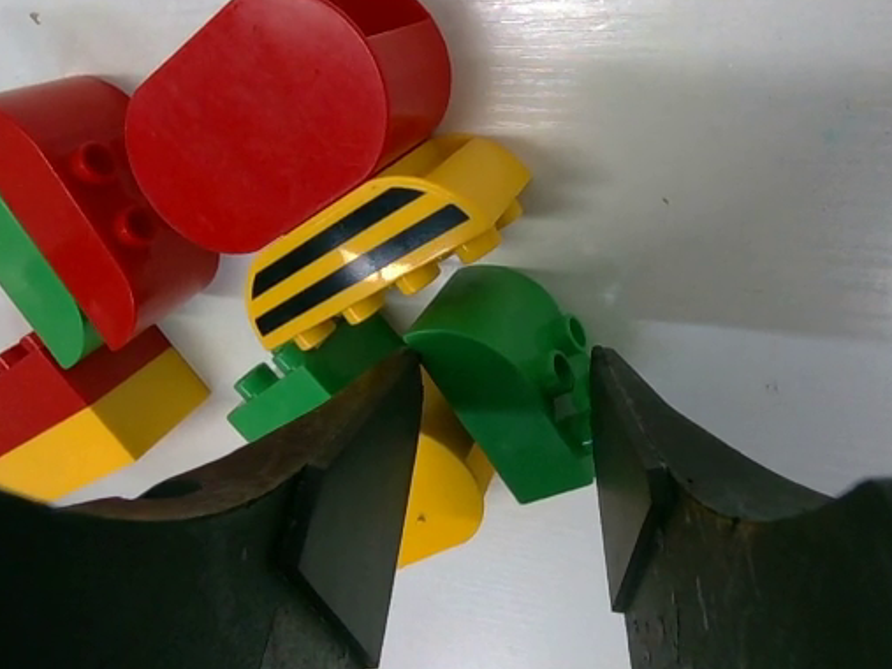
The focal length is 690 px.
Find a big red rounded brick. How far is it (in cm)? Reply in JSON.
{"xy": [270, 113], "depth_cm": 12.6}
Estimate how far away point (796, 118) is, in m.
0.133
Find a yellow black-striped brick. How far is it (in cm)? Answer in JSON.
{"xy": [375, 245], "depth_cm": 13.3}
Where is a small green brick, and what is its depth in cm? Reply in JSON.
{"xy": [287, 386], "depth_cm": 15.7}
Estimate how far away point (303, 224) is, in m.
0.135
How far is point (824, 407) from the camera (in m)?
0.159
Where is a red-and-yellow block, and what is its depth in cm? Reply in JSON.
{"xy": [58, 412], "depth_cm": 18.2}
